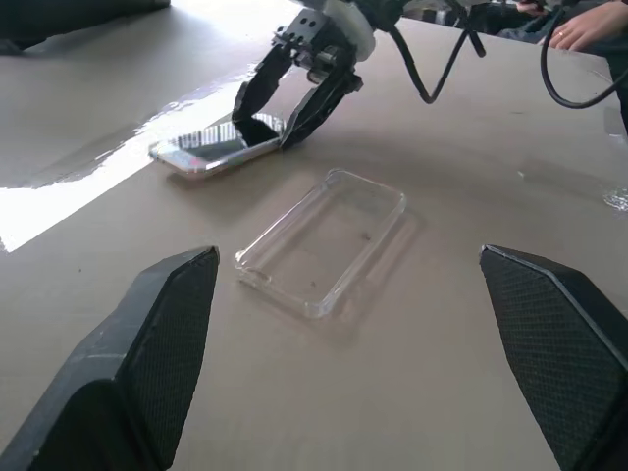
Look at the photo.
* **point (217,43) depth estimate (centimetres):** 46
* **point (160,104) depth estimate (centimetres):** 35
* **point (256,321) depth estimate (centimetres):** 19
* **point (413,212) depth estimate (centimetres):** 26
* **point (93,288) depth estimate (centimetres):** 20
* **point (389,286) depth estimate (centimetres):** 22
